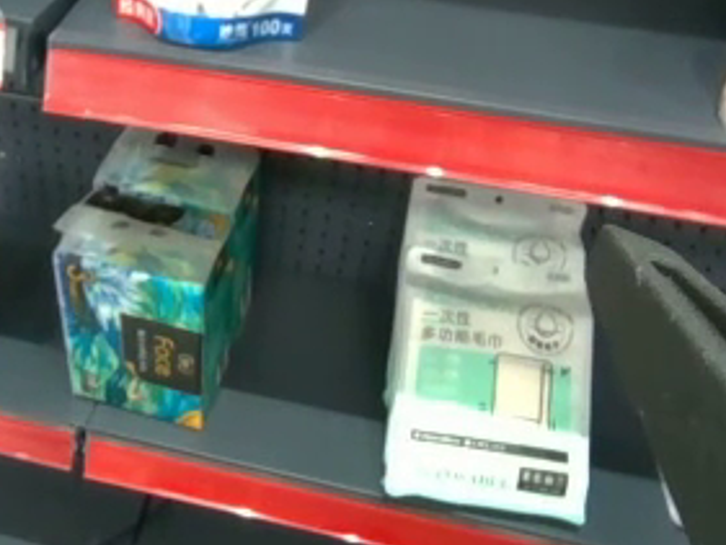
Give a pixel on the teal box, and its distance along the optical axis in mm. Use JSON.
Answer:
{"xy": [153, 277], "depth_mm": 651}

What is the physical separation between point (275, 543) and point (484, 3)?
2.386ft

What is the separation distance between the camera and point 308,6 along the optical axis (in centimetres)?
58.0

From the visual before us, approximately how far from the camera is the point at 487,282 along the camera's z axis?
827mm

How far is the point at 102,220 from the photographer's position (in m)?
0.668

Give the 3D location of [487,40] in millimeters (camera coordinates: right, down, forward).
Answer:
(76, -149, 575)

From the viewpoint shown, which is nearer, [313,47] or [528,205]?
[313,47]

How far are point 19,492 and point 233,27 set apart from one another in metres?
0.772

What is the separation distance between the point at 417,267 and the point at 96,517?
1.788ft

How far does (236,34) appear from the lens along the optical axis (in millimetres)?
517

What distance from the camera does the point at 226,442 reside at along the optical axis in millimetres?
761

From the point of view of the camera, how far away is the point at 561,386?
79.3 centimetres

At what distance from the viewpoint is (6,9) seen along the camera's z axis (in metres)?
0.495

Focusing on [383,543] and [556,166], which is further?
[383,543]

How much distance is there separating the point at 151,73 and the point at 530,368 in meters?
0.449

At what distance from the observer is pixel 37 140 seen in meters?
0.860

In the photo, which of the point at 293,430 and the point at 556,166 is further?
the point at 293,430

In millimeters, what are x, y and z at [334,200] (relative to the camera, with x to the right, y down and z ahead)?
(-33, -73, 889)
